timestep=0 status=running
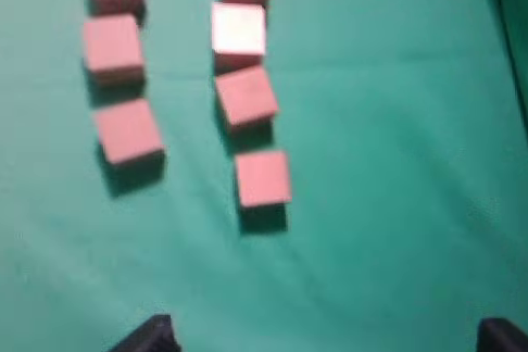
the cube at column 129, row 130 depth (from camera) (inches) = 12
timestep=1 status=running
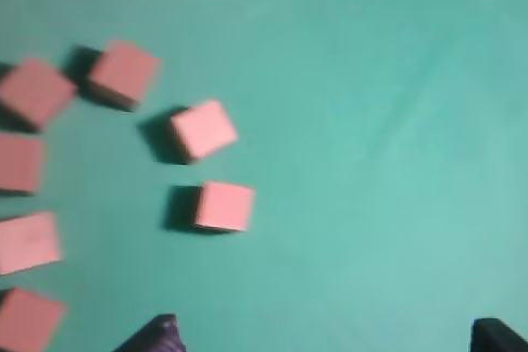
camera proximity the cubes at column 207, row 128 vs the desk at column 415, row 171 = cubes
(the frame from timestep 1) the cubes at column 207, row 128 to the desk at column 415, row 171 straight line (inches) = 7
